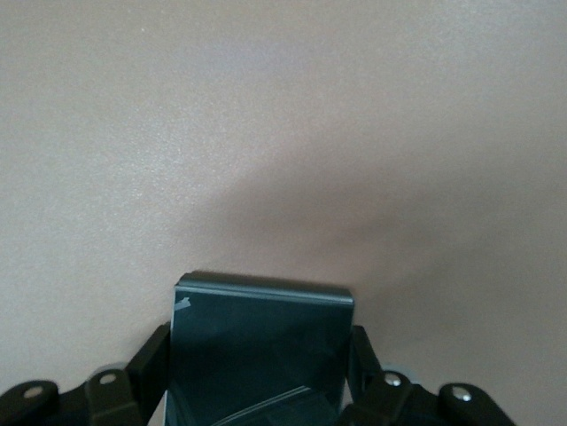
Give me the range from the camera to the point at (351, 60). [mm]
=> 146 millimetres.
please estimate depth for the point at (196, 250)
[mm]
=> 151 millimetres.
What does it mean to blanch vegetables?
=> Boil them briefly, then cool them in ice water.
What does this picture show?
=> A dark, glossy, flat-sided object sits between two black gripper fingers, against a plain beige-grey surface with a soft shadow on it.
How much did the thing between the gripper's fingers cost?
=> The photo can't tell me that.
